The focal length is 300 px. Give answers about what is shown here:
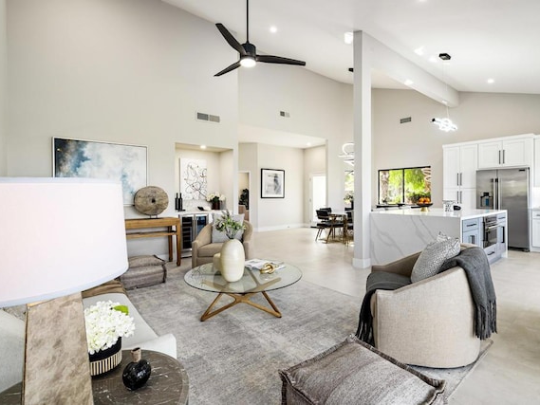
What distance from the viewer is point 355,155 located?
5.14 meters

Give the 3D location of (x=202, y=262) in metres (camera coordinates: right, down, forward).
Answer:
(-1.00, 0.89, 4.48)

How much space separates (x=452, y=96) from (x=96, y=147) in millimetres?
8013

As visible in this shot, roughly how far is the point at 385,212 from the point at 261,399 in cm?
386

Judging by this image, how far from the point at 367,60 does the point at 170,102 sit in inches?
145

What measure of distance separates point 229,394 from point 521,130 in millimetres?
8211

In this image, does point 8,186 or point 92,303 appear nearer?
point 8,186

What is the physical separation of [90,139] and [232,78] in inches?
124

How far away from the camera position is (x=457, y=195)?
7.23 m

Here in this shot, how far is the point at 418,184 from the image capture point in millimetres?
8760

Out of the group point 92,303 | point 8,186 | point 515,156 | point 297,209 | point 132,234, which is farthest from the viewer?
point 297,209

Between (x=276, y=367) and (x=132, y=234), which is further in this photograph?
(x=132, y=234)

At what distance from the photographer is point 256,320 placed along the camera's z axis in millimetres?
2960

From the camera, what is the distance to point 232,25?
6323 mm

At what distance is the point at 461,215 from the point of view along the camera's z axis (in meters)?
4.21

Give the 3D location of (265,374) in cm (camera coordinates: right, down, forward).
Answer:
(-3, 119, 209)

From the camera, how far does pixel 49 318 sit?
75cm

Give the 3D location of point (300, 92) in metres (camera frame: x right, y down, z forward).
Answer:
(0.89, -3.23, 8.80)

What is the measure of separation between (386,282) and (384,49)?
4702 millimetres

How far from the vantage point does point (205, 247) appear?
14.9 ft

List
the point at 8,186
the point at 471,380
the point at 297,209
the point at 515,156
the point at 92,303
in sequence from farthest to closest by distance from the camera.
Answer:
the point at 297,209
the point at 515,156
the point at 92,303
the point at 471,380
the point at 8,186

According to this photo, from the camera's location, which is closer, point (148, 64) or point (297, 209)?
point (148, 64)

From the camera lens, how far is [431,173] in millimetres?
8436
